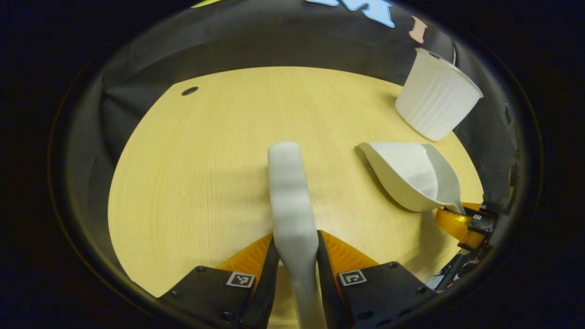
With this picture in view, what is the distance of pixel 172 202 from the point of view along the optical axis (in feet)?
0.602

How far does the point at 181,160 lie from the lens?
0.227 meters

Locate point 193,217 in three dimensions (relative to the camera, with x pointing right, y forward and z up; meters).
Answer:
(-0.144, 0.175, -0.086)

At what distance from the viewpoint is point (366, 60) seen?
434mm

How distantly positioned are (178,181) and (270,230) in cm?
17.8

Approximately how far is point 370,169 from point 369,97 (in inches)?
12.66

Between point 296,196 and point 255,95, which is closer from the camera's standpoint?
point 296,196

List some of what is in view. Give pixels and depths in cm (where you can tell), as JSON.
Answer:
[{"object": "garbage bin", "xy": [435, 100]}, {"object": "grey dustpan", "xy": [411, 176], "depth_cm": 21.5}, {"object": "small broom", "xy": [289, 192], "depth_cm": 13.0}, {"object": "wooden desktop", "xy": [205, 159], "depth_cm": 23.2}]

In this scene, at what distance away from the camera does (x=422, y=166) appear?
23.2 centimetres

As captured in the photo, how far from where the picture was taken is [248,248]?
0.107 meters

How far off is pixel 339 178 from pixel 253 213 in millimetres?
135

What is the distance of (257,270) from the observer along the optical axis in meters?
0.076

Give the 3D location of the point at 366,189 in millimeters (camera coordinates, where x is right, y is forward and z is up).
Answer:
(110, 209, -43)

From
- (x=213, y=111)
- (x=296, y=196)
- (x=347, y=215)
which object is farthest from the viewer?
(x=213, y=111)

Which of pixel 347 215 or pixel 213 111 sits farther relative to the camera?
pixel 213 111

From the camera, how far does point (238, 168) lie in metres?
0.227

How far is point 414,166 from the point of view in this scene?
229 mm

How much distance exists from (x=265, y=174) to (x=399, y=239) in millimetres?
242
